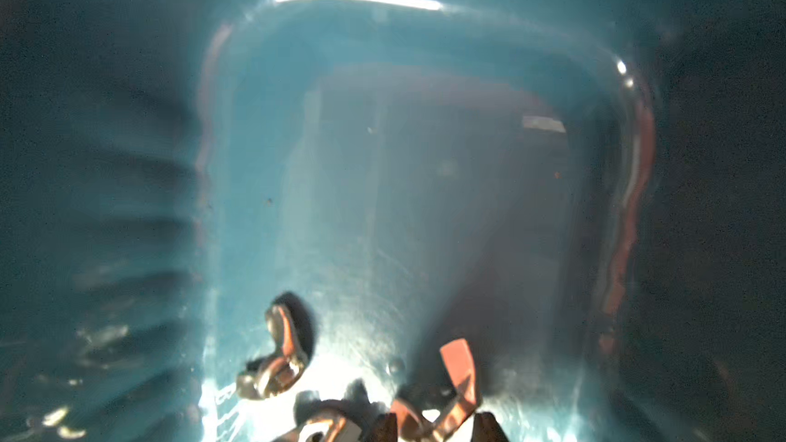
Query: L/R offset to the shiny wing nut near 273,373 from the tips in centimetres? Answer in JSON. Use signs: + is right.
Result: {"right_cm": -5}
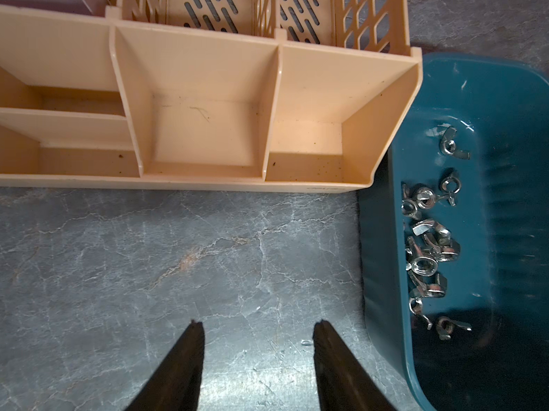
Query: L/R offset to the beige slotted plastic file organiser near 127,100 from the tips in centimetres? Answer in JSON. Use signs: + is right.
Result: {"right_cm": -7}
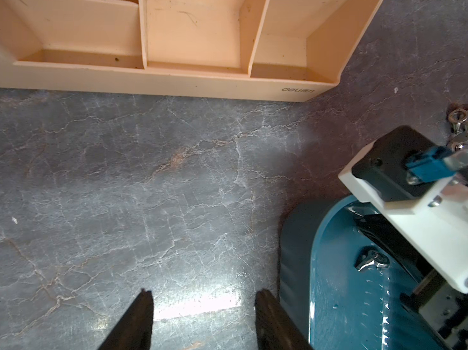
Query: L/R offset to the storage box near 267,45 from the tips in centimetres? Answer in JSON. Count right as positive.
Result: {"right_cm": 6}
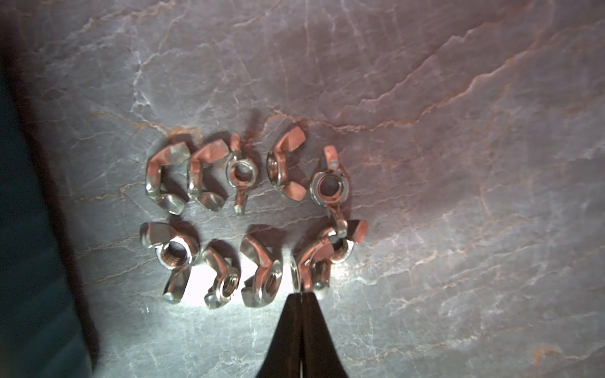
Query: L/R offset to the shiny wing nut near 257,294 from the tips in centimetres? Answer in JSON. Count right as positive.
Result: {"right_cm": -2}
